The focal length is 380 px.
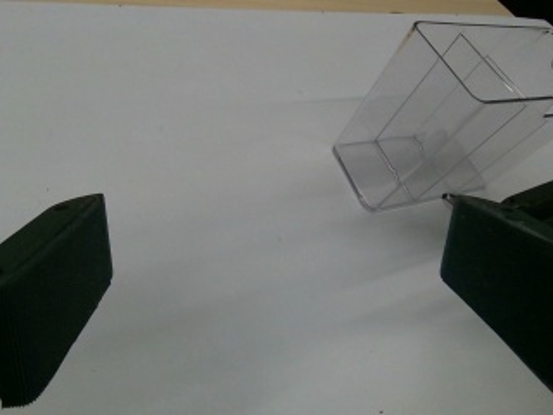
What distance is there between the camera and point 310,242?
0.232 metres

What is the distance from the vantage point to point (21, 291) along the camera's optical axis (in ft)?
0.196

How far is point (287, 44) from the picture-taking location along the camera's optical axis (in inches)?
13.25

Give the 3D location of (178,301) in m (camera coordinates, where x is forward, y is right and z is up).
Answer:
(0.188, -0.050, -0.048)

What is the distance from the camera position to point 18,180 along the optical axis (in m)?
0.194

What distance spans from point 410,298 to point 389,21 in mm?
322

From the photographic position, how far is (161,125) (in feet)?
0.800

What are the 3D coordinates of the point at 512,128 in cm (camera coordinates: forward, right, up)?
(21.7, 13.1, 4.4)

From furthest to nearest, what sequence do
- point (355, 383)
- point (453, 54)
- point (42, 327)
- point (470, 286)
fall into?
point (453, 54)
point (355, 383)
point (470, 286)
point (42, 327)

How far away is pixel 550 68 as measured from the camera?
0.258 m

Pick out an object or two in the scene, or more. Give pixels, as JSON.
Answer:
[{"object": "clear plastic holder", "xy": [453, 108]}]

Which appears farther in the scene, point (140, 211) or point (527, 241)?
point (140, 211)

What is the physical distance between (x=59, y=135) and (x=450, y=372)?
0.264 m

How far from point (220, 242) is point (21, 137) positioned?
0.430 ft

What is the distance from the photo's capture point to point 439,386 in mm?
209

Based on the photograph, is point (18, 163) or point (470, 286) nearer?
point (470, 286)

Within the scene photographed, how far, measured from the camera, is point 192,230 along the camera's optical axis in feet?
0.693

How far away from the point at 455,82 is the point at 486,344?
0.156 meters
